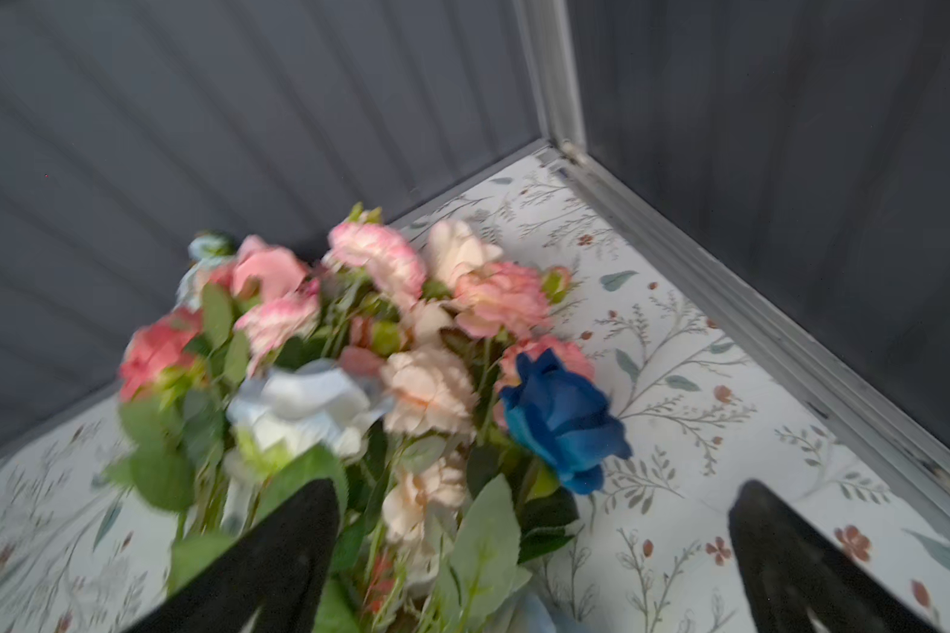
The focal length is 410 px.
Q: If a photographer sorted just the tall white rose seen at (457, 252) and the deep blue rose seen at (562, 423) into near and far layers, would the tall white rose seen at (457, 252) go in the background or the foreground?
[A] the foreground
[B] the background
A: B
Q: If the photo is trimmed a little at a time from the top, which of the tall white rose seen at (457, 252) or the deep blue rose seen at (562, 423) gets cut off first?
[A] the tall white rose
[B] the deep blue rose
A: A
